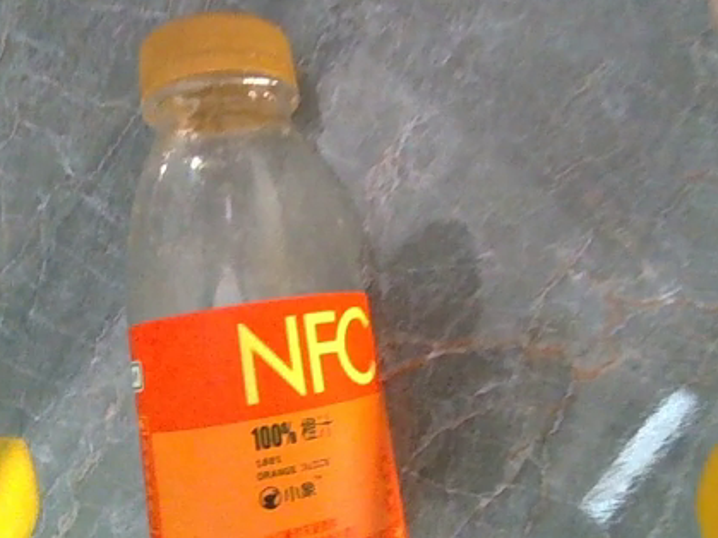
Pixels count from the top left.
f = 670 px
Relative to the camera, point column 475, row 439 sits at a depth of 0.192 meters.
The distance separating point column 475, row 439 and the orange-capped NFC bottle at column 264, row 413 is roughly 0.078 meters.
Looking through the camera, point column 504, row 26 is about 0.190 meters away.
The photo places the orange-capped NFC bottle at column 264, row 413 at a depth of 0.138 meters.
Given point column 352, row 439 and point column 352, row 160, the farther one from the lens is point column 352, row 160.
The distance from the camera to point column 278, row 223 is 0.156 meters.
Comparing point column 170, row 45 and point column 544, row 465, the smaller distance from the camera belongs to point column 170, row 45.
